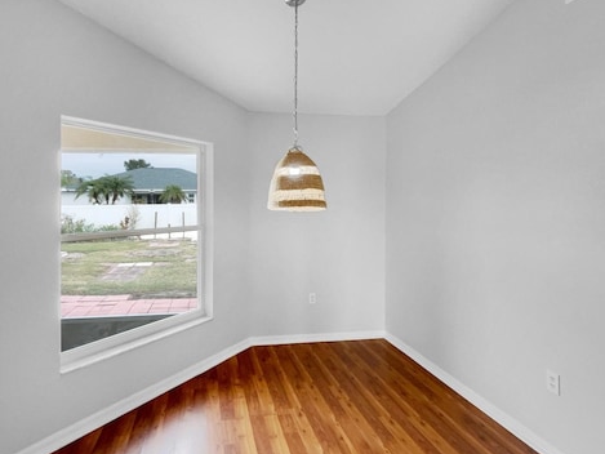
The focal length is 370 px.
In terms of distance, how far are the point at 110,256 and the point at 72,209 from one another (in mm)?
440

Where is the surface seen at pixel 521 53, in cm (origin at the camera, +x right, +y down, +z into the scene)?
(144, -114, 243)

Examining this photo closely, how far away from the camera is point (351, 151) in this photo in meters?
4.26

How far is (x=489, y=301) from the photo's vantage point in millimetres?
2717

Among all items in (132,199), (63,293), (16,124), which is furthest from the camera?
(132,199)

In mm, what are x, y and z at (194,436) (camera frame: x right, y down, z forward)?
(-699, 1359, 2406)

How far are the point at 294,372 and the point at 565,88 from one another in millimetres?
2964

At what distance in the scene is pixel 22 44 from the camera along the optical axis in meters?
2.10

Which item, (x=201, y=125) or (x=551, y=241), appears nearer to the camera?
(x=551, y=241)

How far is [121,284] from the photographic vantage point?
2915 mm

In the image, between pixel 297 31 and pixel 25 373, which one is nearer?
pixel 25 373

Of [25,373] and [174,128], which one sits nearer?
[25,373]

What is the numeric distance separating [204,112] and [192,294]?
170 cm

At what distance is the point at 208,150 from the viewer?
140 inches

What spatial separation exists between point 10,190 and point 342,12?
2.31 metres

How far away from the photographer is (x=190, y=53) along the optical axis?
2.89m

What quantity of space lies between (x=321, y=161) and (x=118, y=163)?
212cm

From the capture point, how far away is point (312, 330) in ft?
13.9

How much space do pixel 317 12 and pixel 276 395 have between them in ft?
9.40

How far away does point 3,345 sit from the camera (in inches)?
79.7

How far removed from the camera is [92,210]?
2.66 meters

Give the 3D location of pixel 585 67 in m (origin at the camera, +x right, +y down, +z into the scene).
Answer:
(1.54, -0.87, 2.00)

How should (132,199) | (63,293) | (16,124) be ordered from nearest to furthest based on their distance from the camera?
(16,124) → (63,293) → (132,199)
